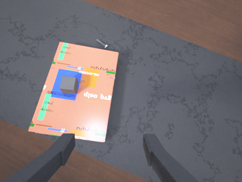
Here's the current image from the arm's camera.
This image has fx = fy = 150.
How far does the book seen at <88, 99> sit from the bolt seen at <102, 44>? Measure in cm.
Answer:
14.6 cm
How far does the spot at <106, 16> sit from the block seen at <69, 85>? Measure in cm.
Answer:
23.4 cm
How far does the spot at <14, 3> sit from the spot at <51, 18>? Measure in cm.
Answer:
10.2 cm
How far does the spot at <230, 166> sit from the spot at <11, 161>? Measure in cm.
Answer:
39.4 cm
How far does the spot at <134, 147> sit from the spot at <88, 75>? Measure in cm.
Answer:
16.2 cm
distance from camera to the bolt seen at <102, 44>? Measure in cm.
Answer:
34.2 cm
How far from the camera would you say the book seen at <88, 99> is? Measure in cm.
Answer:
26.6 cm
